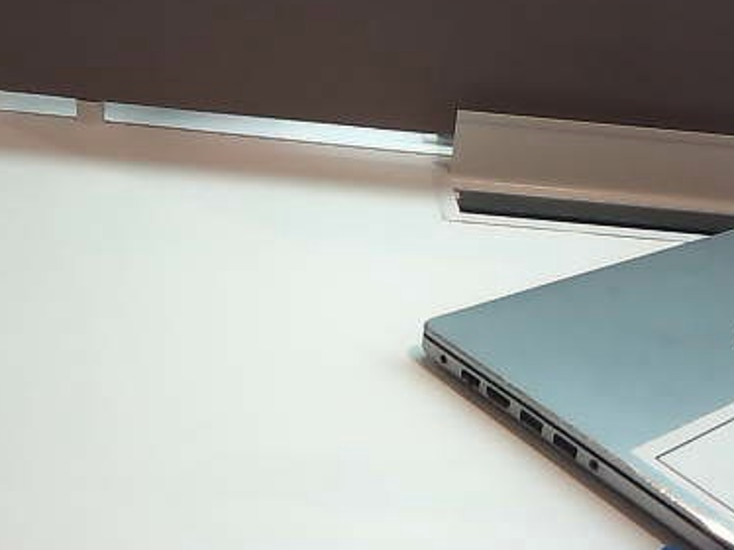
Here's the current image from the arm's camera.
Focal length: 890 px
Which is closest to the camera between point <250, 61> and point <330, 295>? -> Point <330, 295>
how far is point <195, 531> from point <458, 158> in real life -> Roughly 477 mm
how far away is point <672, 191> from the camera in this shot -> Roughly 765 mm
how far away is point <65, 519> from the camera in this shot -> Roughly 342 mm
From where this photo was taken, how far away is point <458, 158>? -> Roughly 752 mm
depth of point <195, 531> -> Roughly 343 mm
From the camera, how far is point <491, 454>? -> Roughly 406 mm
